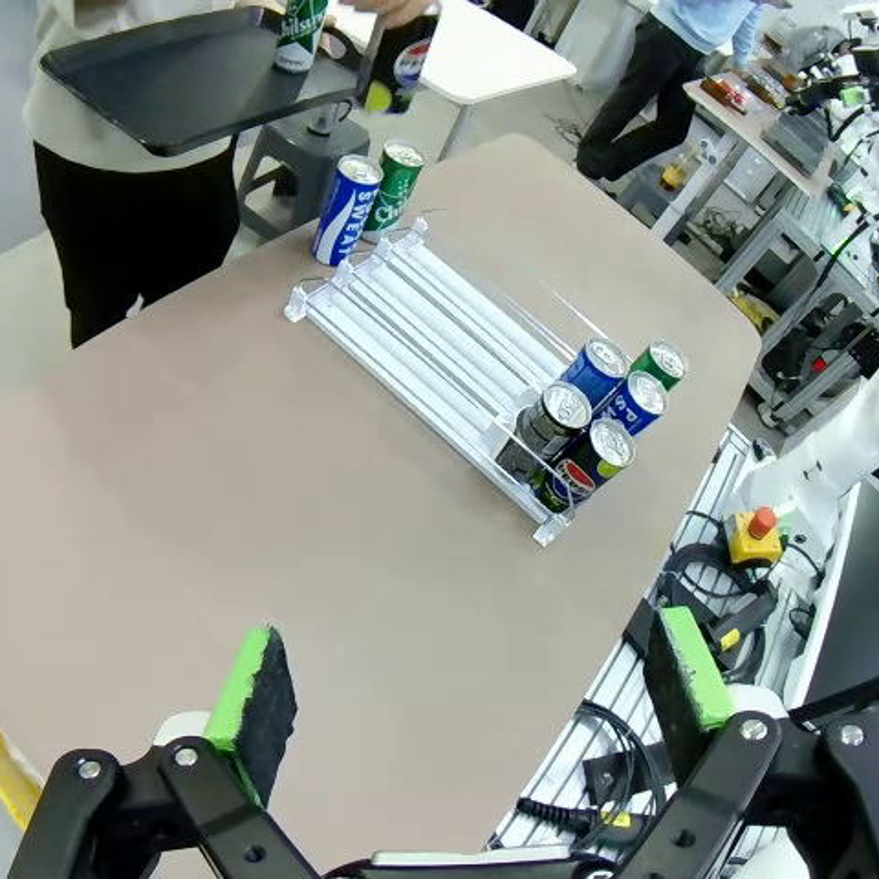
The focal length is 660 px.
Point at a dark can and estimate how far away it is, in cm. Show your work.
Pixel: (557, 416)
Endpoints: (522, 411), (561, 449)
Apparent size = √((561 − 522)² + (449 − 411)²) = 54 px
Physical size ≈ 5.3 cm
Depth = focal length × physical size / apparent size = 660 × 5.3 / 54 = 64.8 cm
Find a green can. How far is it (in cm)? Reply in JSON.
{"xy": [403, 160], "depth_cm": 73.1}
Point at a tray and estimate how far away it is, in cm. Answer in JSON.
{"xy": [184, 83], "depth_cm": 66.7}
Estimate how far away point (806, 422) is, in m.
2.433
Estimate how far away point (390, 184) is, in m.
0.748
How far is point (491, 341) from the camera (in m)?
0.795
